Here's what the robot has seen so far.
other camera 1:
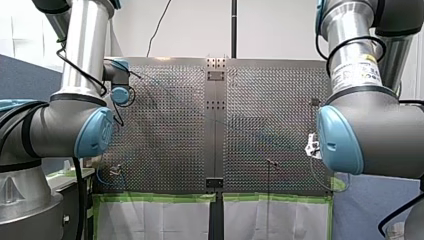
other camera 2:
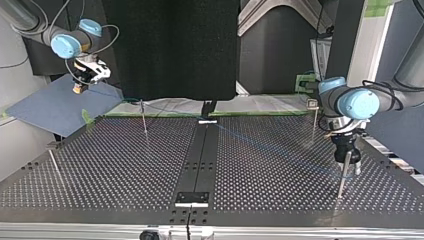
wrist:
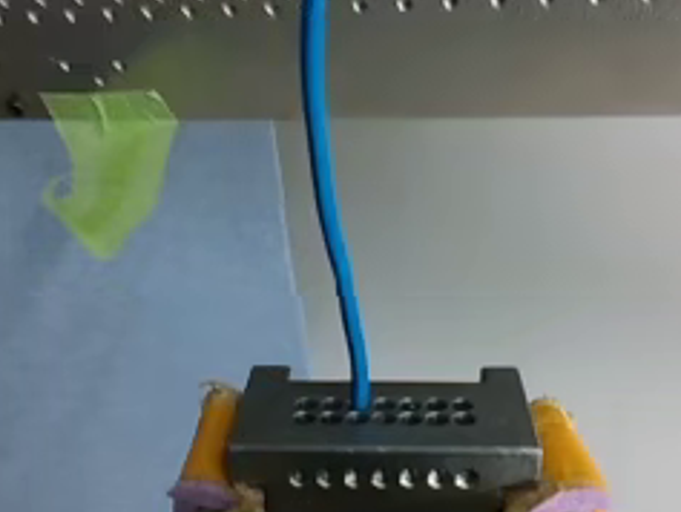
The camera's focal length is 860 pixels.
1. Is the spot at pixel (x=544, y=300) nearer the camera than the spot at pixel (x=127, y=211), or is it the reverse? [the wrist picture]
The spot at pixel (x=127, y=211) is closest.
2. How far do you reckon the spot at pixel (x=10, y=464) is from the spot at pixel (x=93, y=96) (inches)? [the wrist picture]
16.4 in or so.
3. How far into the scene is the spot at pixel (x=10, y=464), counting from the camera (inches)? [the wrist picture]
Roughly 29.5 in.
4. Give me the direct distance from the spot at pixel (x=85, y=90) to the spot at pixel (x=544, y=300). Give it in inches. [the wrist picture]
About 18.3 in, straight-line.
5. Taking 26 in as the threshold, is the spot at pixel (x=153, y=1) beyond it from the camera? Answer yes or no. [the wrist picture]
No.
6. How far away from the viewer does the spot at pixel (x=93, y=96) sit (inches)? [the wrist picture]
Maybe 18.2 in.
